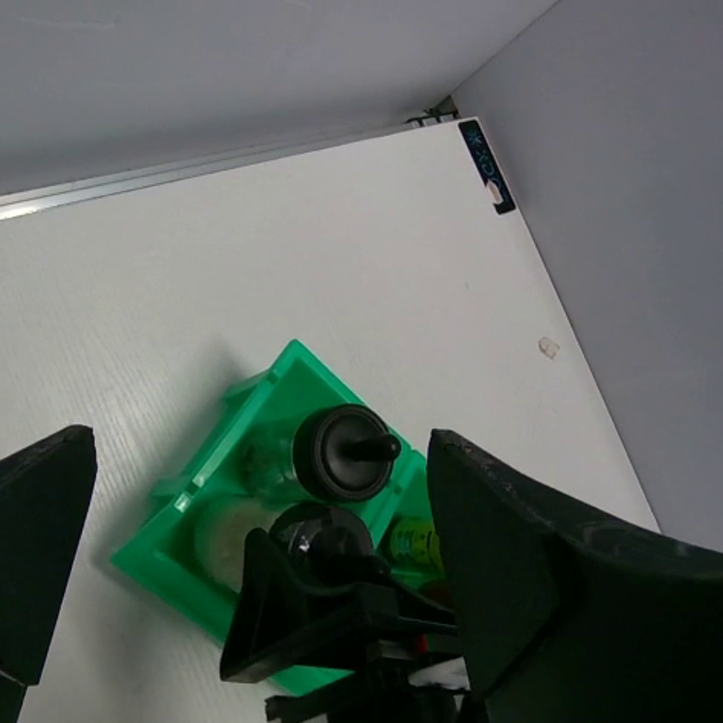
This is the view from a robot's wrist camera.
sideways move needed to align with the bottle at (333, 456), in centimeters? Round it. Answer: right by 4 centimeters
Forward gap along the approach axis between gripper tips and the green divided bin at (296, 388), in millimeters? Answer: 181 millimeters
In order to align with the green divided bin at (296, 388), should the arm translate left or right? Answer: right
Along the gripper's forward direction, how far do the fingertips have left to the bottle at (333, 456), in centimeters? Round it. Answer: 11 centimeters
